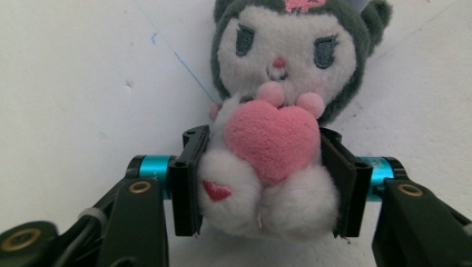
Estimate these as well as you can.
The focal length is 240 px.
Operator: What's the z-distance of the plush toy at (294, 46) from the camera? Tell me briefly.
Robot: About 8.6 centimetres from the camera.
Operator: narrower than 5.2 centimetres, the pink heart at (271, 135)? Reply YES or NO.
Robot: YES
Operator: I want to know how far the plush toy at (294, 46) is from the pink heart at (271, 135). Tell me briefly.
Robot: Somewhere around 4.0 centimetres.
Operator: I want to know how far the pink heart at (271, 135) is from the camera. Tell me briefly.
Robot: About 6.5 centimetres.
